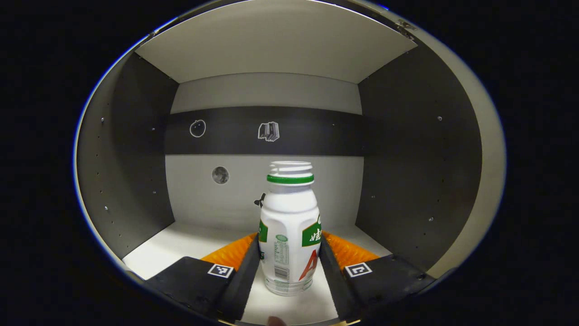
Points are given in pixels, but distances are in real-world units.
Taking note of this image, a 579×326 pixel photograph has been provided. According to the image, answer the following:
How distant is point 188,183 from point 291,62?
378mm

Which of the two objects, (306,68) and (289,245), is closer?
(289,245)

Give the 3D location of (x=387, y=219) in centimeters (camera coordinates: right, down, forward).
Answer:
(18.9, 11.6, 20.8)

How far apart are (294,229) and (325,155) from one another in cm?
22.4

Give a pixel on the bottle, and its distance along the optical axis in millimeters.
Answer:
(289, 226), 97 millimeters

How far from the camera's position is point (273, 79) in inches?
10.58

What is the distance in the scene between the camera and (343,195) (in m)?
0.30

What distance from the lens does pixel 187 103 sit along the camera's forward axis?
0.25 meters

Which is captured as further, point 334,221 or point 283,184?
point 334,221

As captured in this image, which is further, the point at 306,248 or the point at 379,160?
the point at 379,160

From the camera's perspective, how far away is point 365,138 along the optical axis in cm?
29.5

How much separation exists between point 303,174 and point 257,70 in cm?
31.2

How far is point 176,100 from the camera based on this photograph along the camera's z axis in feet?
0.79

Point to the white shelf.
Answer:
(163, 246)

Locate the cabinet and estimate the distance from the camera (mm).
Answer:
(407,149), 174 mm

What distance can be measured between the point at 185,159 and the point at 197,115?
0.365 feet

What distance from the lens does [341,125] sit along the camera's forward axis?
29.2cm

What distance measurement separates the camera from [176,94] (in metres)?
0.24

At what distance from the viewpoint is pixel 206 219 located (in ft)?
0.91

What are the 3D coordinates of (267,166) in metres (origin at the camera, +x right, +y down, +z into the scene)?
(-0.042, 0.002, 0.285)
